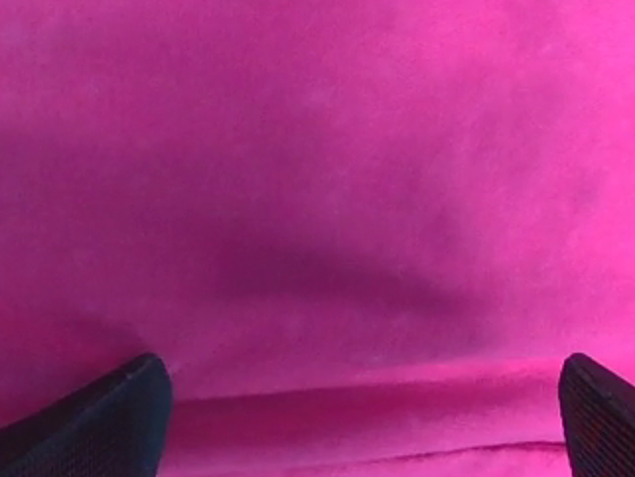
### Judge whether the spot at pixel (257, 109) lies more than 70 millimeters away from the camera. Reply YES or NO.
YES.

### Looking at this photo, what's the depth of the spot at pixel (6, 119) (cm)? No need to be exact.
Its depth is about 13 centimeters.

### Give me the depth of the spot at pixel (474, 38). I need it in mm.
136 millimeters.

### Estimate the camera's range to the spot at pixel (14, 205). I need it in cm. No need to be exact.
I'd estimate 13 centimeters.

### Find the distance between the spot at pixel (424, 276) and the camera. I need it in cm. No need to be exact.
Depth: 16 centimeters.

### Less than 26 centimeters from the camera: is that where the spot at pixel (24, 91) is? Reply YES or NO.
YES.

